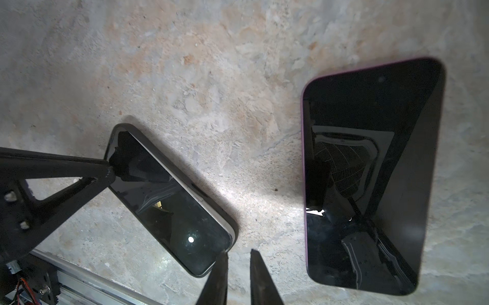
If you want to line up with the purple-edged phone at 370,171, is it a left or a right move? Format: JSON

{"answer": "right"}

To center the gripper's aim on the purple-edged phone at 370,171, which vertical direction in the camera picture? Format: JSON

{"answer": "up"}

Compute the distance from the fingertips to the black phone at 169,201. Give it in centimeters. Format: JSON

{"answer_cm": 9.2}

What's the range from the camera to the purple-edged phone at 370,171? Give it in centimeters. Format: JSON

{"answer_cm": 10.8}

